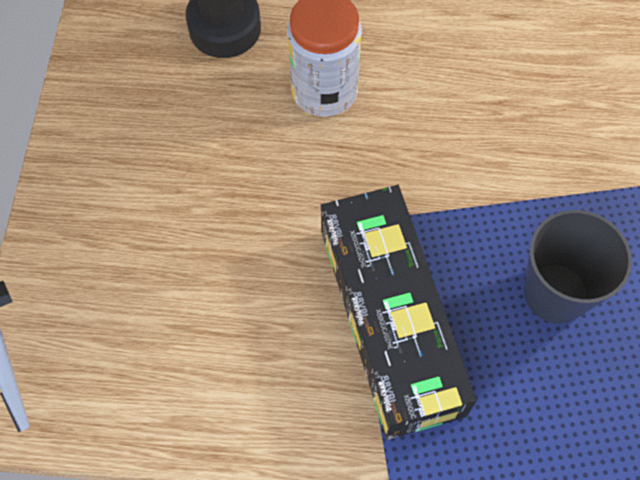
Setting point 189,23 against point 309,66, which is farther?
point 189,23

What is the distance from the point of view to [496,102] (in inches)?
37.32

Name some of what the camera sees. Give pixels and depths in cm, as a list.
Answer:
- cup (574,265): 85.4 cm
- box (395,313): 78.5 cm

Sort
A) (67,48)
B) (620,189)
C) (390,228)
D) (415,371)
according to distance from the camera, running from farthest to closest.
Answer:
1. (67,48)
2. (620,189)
3. (390,228)
4. (415,371)

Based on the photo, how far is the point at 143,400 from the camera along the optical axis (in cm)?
81.8

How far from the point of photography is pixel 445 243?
0.878 metres

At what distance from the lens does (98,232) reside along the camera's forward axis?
0.888 metres

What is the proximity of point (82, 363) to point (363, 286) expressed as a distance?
0.895ft

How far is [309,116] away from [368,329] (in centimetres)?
27.0

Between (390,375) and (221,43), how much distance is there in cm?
40.6

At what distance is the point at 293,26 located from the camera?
2.753 feet

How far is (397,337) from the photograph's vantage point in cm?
77.6

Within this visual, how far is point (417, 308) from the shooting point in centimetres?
78.6

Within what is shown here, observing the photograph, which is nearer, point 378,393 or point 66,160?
point 378,393

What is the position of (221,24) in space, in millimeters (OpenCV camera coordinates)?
(-104, -227, 943)

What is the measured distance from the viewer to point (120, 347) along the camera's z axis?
83.9 centimetres

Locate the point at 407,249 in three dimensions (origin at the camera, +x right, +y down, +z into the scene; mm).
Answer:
(79, 9, 810)

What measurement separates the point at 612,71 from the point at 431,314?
14.73 inches
